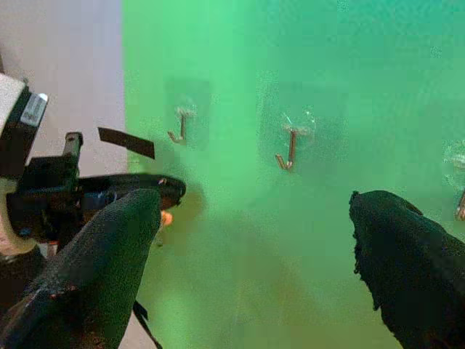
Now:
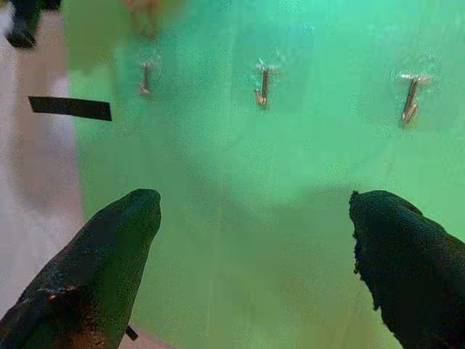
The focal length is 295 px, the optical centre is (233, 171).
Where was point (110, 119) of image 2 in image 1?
[153, 157]
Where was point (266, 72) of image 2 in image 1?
[293, 133]
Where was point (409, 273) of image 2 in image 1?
on the gripper
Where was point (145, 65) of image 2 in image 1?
[182, 114]
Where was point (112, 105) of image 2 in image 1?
[155, 144]
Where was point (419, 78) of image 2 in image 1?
out of view
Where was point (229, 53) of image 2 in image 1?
[257, 108]
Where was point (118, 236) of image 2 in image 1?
on the gripper
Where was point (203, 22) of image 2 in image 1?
[234, 75]
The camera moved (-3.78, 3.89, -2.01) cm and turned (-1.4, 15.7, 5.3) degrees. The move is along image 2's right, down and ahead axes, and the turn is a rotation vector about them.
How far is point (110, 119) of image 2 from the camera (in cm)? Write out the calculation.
Match in image 1: (153, 157)
Lens distortion: small
With the camera's turn undone = (153, 157) rotated by (1.4, -15.7, -5.3) degrees = (55, 160)
Disparity in x = 55 - 110 = -55 px
Pixels from centre = 55 - 233 = -178 px
Depth = (focal length × move right - pixels from centre × move ahead) / disparity = (295 × (-3.78) - (-178) × (-2.01)) / (-55) = (-1115.1 - 357.78) / (-55) = -1472.88 / (-55) = 26.8 cm
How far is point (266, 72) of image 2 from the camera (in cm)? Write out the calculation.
Match in image 1: (293, 133)
Lens distortion: small
With the camera's turn undone = (293, 133) rotated by (1.4, -15.7, -5.3) degrees = (207, 125)
Disparity in x = 207 - 266 = -59 px
Pixels from centre = 207 - 233 = -26 px
Depth = (focal length × move right - pixels from centre × move ahead) / disparity = (295 × (-3.78) - (-26) × (-2.01)) / (-59) = (-1115.1 - 52.26) / (-59) = -1167.36 / (-59) = 19.8 cm
